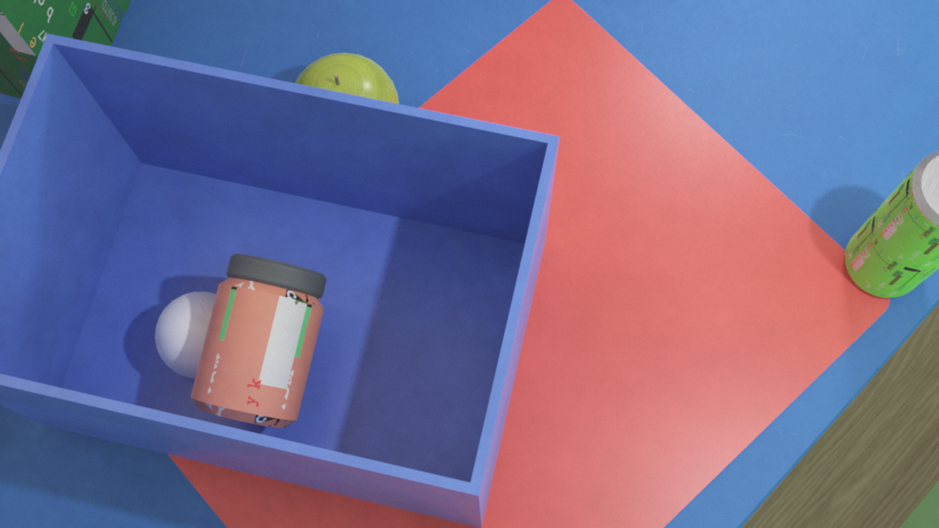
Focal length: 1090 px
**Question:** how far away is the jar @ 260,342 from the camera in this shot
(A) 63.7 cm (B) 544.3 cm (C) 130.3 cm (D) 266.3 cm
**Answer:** A

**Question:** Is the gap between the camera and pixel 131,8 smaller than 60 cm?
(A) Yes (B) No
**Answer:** B

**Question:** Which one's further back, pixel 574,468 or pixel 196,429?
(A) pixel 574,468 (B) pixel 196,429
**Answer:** A

